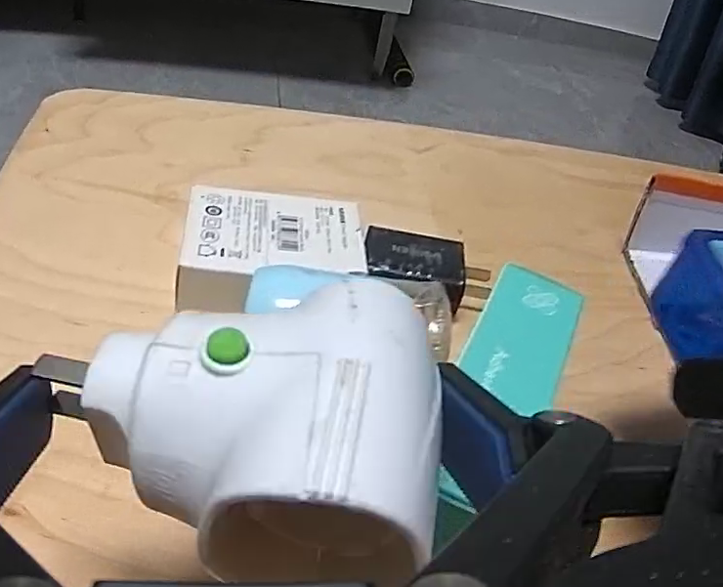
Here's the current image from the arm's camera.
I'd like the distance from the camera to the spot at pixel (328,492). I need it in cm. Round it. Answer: 10 cm
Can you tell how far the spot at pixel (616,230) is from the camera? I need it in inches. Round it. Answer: 16 in
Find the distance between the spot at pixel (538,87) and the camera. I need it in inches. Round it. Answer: 59 in
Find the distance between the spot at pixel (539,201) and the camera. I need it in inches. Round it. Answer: 16 in
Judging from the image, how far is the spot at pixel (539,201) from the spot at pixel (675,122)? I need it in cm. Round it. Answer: 132 cm
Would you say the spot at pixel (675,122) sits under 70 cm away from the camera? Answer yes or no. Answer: No
